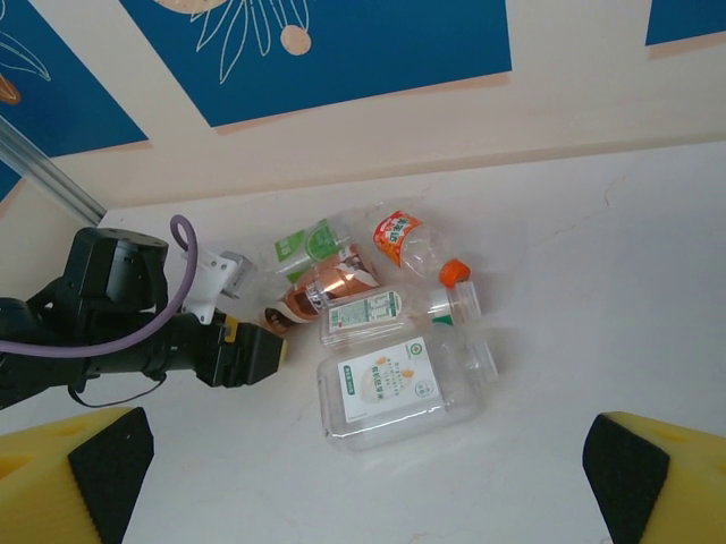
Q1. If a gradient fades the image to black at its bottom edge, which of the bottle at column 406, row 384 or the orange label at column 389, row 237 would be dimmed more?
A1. the bottle

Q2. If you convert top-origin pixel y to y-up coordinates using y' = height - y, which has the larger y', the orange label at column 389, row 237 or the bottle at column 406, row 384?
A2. the orange label

